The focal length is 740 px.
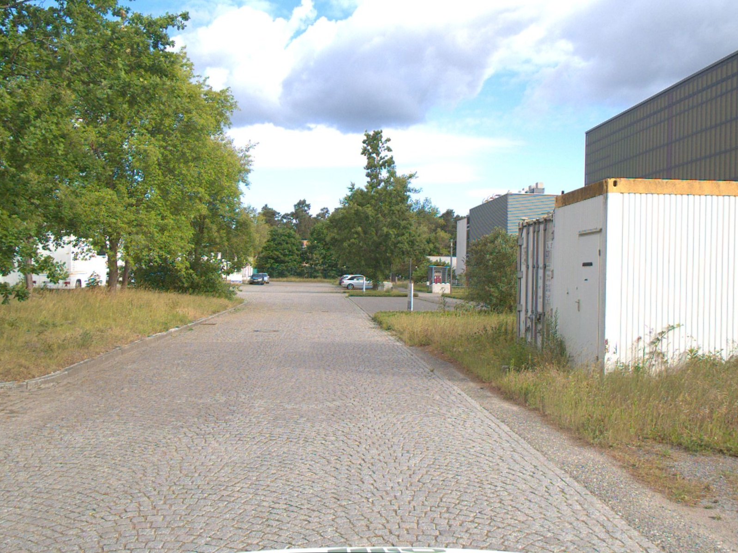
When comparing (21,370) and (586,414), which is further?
(21,370)

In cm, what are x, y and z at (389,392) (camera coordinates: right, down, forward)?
(27, 144, 969)

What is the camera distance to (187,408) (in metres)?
8.41

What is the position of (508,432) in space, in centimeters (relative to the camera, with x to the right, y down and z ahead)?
(137, 146, 737)

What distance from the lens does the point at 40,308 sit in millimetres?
18401

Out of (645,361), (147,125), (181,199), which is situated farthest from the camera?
(181,199)

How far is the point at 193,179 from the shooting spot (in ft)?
92.5

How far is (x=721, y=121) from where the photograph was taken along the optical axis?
105ft

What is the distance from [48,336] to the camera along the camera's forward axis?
14073mm

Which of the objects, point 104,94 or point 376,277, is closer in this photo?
point 104,94

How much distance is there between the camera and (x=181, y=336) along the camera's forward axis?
18.5 meters

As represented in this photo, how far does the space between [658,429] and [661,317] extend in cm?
342

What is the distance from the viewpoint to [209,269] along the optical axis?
121 ft

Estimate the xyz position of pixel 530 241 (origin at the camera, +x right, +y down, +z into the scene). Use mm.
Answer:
(3121, -642, 14501)

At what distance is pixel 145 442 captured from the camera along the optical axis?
22.4 feet

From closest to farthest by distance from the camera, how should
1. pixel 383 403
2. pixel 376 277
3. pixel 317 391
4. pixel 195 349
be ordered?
pixel 383 403 → pixel 317 391 → pixel 195 349 → pixel 376 277

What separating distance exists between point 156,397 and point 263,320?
1583 cm

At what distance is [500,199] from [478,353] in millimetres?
59428

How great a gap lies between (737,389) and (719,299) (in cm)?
269

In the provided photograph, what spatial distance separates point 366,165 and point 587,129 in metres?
24.8

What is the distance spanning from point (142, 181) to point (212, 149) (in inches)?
148

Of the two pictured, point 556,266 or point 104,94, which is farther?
point 556,266

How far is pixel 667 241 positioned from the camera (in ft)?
34.1
